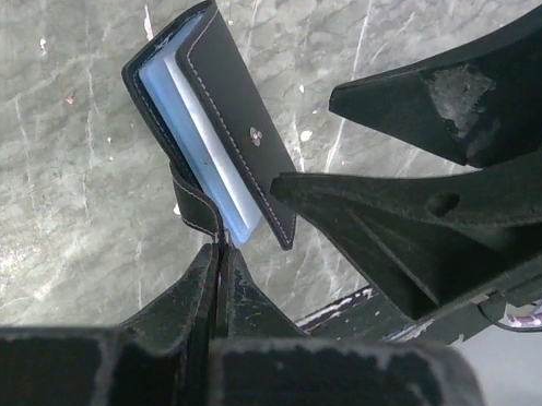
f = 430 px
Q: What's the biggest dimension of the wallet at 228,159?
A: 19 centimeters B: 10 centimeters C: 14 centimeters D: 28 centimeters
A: B
